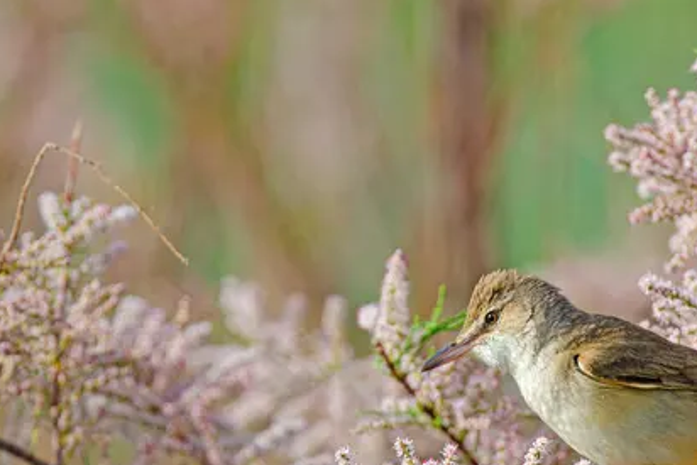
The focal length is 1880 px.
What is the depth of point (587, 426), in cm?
72.7
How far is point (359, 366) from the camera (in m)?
0.88
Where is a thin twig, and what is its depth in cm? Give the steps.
Position in the image: (102, 176)
Opposite edges: (24, 183), (188, 261)
Apparent size = sqrt((188 - 24)^2 + (261 - 183)^2) = 182 px
True size: about 6.3 cm
Depth = focal length * true size / apparent size = 1880 * 6.3 / 182 = 65.1 cm
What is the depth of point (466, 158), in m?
0.93
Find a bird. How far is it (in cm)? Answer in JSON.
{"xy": [614, 384], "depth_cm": 74.0}
